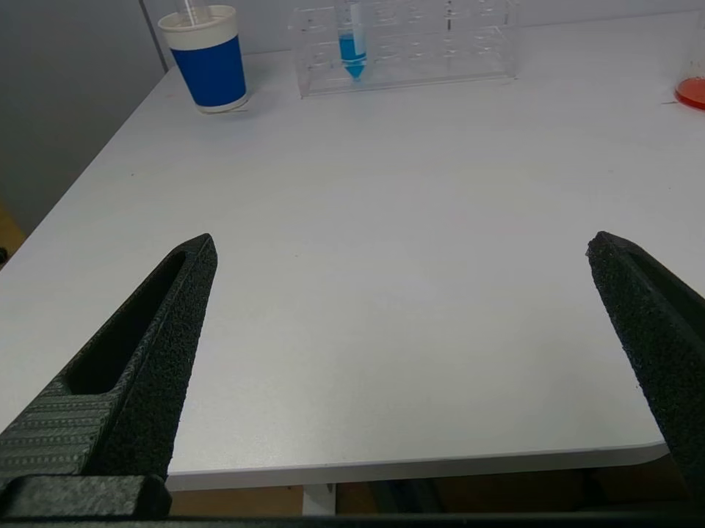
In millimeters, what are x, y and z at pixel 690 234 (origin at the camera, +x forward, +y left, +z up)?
(302, -223, 20)

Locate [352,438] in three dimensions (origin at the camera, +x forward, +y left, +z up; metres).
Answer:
(0.226, 0.000, -0.083)

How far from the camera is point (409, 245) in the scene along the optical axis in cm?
32.7

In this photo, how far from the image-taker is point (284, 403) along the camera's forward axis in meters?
0.245

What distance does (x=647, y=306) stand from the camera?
0.309ft

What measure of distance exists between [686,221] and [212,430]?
32.6cm

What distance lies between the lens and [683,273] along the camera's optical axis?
278 mm

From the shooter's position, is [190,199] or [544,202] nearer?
[544,202]

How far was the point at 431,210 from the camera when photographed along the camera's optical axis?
1.164 ft

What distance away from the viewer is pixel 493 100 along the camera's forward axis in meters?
0.486

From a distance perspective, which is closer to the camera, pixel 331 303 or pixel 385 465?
pixel 385 465

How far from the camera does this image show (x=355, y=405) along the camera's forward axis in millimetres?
240

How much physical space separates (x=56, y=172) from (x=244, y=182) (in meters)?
0.685

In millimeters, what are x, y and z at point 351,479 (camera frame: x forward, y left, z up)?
(224, 0, -102)

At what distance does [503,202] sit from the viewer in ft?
1.156

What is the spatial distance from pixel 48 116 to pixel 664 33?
3.106 feet

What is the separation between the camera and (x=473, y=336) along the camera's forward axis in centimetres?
26.3

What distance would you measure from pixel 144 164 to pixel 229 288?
21.9 centimetres

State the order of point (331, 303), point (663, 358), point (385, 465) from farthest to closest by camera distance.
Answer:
point (331, 303) → point (385, 465) → point (663, 358)

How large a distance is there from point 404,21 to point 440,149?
0.979 ft

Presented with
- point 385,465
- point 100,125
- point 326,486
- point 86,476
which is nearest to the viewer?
point 86,476

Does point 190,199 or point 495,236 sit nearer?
point 495,236

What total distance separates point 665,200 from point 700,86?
0.181 m
